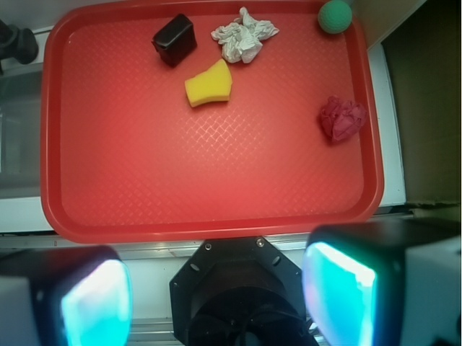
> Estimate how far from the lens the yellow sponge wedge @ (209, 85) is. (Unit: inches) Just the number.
10.4
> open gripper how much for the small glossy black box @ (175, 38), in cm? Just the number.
5.0
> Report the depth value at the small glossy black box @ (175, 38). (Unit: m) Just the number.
0.256
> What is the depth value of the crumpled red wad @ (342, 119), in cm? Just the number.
25.6
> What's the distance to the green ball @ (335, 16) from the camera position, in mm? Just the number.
275
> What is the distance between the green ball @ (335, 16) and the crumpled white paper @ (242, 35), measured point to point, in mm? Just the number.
123
